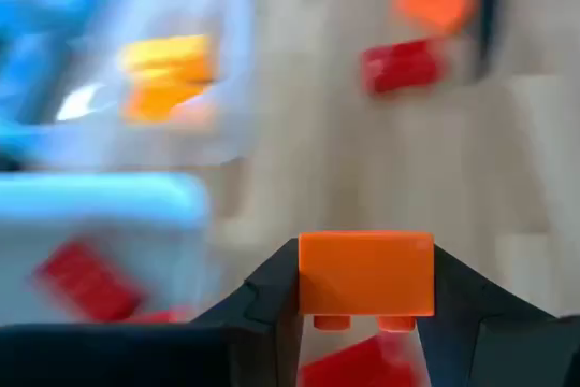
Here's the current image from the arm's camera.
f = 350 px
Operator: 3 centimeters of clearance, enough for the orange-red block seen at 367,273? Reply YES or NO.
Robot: YES
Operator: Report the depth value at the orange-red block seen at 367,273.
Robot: 7.8 centimeters
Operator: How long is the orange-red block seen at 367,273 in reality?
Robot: 3.1 centimeters
